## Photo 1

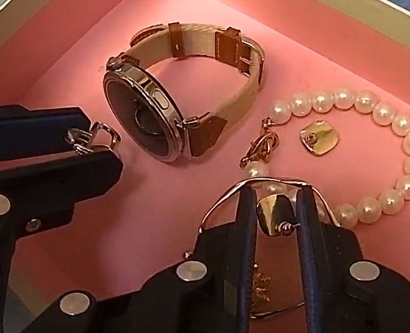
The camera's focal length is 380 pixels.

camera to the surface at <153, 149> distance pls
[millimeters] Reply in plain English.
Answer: 149 mm.
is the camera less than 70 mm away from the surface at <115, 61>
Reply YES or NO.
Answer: NO
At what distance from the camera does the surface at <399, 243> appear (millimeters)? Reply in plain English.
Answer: That's 130 mm.
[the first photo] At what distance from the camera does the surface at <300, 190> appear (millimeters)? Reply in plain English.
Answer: Roughly 117 mm from the viewpoint.
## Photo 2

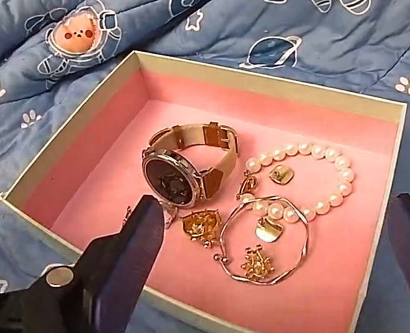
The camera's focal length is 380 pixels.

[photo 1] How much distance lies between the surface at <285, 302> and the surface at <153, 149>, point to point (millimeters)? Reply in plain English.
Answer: About 75 mm.
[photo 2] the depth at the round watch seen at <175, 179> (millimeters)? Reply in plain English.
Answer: I'd estimate 228 mm.
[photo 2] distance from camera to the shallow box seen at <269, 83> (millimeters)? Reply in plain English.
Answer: It's about 238 mm away.
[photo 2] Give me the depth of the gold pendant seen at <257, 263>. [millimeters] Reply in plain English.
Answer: Estimated at 211 mm.
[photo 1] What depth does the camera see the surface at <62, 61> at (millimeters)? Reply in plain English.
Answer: Around 184 mm.
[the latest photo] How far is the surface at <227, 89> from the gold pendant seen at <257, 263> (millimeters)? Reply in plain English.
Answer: approx 120 mm
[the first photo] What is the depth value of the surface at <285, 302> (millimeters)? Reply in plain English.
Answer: About 131 mm.
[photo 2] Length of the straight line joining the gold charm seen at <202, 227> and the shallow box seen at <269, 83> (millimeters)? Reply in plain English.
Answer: I get 99 mm.
